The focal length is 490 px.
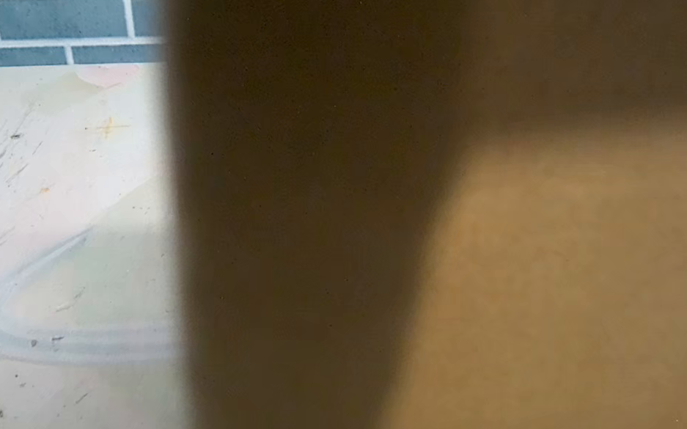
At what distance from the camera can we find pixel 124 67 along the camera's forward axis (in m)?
0.391

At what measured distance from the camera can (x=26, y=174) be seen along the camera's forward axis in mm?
262

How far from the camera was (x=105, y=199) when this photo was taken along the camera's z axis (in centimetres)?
25.3

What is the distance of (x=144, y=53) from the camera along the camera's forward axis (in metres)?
0.442

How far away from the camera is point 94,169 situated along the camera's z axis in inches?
10.77

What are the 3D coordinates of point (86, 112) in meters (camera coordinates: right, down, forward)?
(-0.187, -0.069, 0.325)

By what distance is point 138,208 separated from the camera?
0.249m

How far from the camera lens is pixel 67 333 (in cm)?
18.2

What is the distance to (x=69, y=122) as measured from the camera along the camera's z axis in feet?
1.028

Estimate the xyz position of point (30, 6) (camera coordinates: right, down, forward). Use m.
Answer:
(-0.284, -0.177, 0.394)

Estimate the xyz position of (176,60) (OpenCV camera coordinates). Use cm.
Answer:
(-1.9, -1.6, 5.2)

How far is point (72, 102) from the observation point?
1.103 ft
